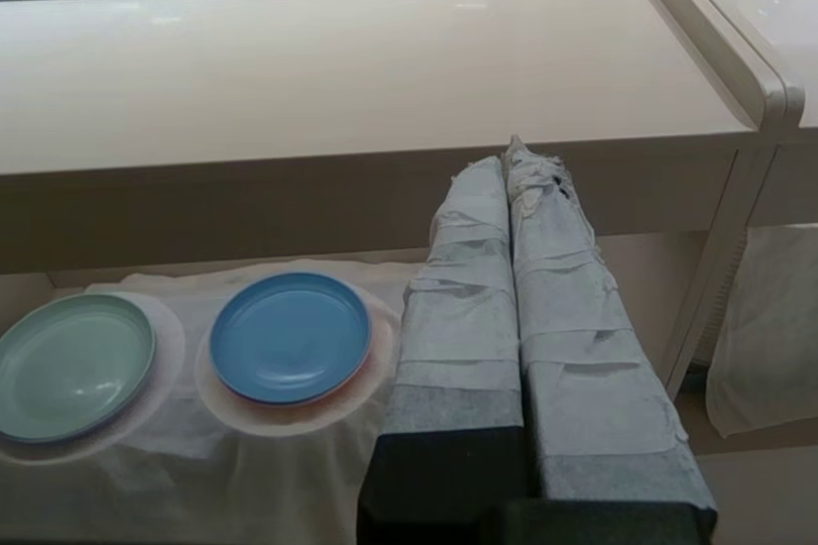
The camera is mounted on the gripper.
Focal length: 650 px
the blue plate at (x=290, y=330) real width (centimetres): 19.3
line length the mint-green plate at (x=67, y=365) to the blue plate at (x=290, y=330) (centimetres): 26.6
